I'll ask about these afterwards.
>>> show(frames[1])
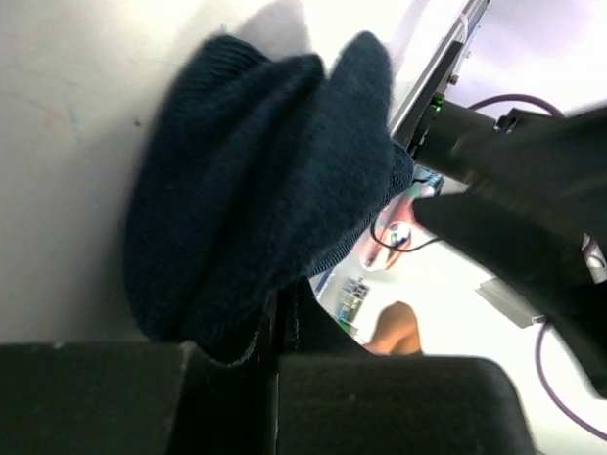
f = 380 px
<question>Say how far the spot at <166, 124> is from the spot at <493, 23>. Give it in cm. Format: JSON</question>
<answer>{"estimate_cm": 60.6}</answer>
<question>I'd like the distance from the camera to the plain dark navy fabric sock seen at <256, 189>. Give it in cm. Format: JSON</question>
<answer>{"estimate_cm": 8.1}</answer>
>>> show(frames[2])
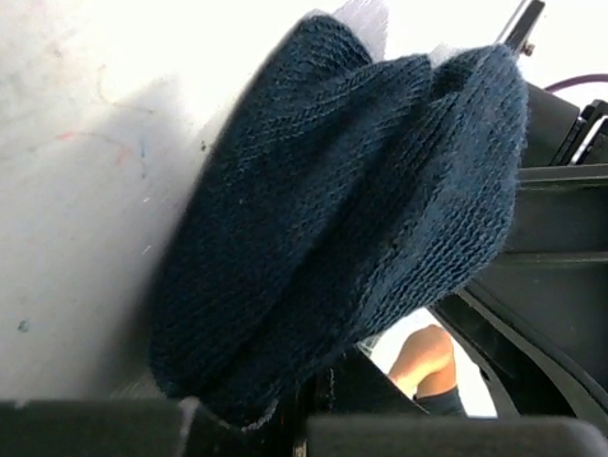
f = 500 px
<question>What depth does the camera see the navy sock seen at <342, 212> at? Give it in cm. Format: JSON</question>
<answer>{"estimate_cm": 7.9}</answer>
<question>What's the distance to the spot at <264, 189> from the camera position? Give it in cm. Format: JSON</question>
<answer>{"estimate_cm": 7.6}</answer>
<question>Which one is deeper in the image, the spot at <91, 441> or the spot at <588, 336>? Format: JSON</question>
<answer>{"estimate": "spot at <588, 336>"}</answer>
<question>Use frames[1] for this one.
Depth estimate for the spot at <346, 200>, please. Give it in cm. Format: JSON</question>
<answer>{"estimate_cm": 8.4}</answer>
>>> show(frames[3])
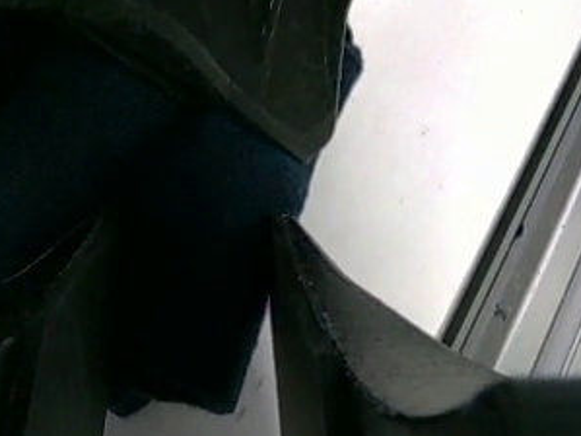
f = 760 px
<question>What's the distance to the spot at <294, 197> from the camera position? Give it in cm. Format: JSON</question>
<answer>{"estimate_cm": 15.7}</answer>
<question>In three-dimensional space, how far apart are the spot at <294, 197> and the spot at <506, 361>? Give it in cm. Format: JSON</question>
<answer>{"estimate_cm": 7.8}</answer>
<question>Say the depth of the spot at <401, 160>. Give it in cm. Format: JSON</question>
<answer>{"estimate_cm": 19.5}</answer>
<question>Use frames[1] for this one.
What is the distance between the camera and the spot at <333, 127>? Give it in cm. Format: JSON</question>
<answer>{"estimate_cm": 8.3}</answer>
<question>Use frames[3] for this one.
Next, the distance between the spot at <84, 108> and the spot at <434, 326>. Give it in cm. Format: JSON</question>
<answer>{"estimate_cm": 10.1}</answer>
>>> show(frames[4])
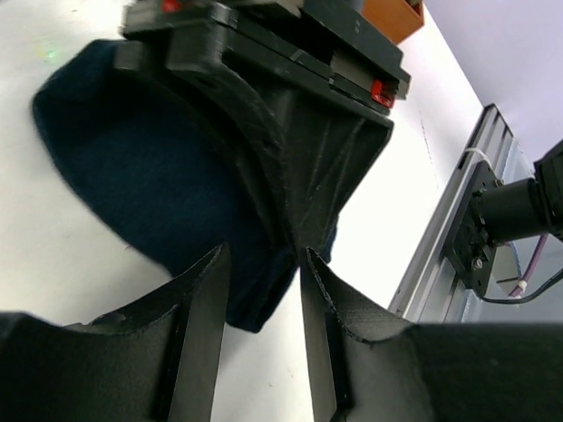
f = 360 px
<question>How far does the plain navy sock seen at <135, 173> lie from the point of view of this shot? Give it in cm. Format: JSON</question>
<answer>{"estimate_cm": 17.8}</answer>
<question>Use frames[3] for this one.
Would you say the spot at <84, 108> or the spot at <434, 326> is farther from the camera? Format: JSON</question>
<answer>{"estimate": "spot at <434, 326>"}</answer>
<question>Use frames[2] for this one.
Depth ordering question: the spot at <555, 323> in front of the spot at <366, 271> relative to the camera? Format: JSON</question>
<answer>{"estimate": false}</answer>
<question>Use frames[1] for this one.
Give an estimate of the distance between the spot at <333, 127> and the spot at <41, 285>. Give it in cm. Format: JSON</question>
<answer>{"estimate_cm": 6.2}</answer>
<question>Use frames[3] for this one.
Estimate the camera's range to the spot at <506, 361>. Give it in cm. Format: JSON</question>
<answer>{"estimate_cm": 19.8}</answer>
